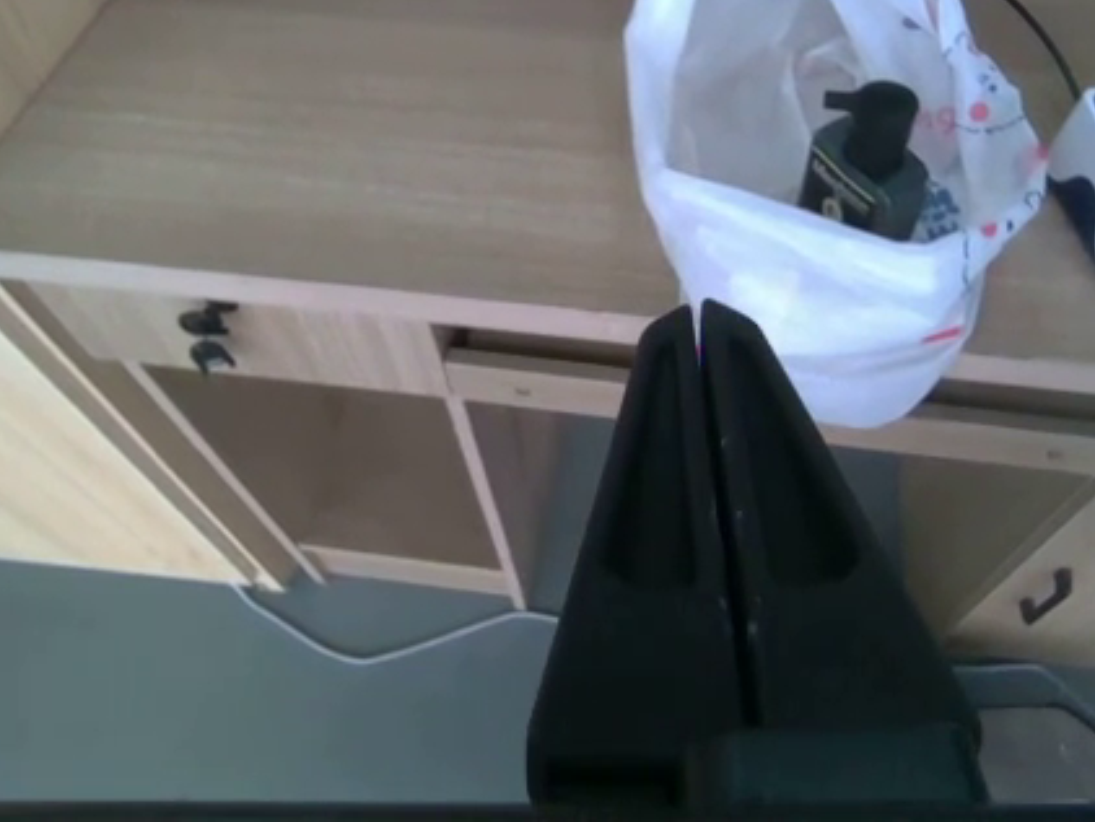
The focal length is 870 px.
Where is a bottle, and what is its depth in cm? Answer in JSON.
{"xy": [867, 175], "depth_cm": 45.7}
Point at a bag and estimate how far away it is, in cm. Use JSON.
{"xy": [795, 6], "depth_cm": 62.4}
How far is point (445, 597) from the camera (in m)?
1.168
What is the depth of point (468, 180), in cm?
58.7
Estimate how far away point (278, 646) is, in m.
1.130
